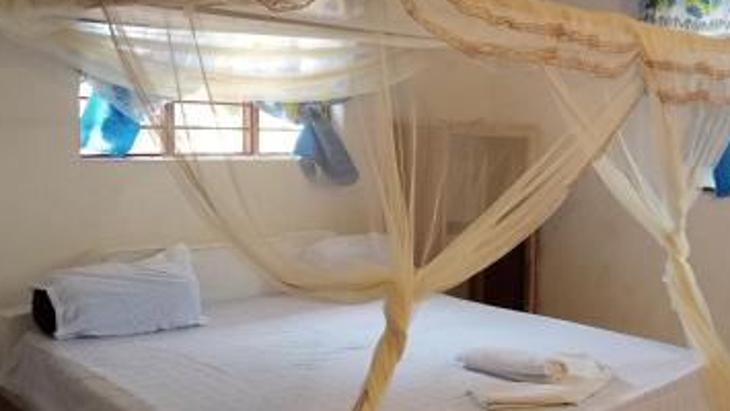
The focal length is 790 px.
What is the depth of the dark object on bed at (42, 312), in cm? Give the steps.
Edges: (41, 288), (45, 335)
Physical span ≈ 18.8 cm
Span in the image = √((45 − 41)² + (335 − 288)²) = 47 px
Distance from the camera = focal length × physical span ÷ span in the image = 790 × 18.8 ÷ 47 = 316.0 cm
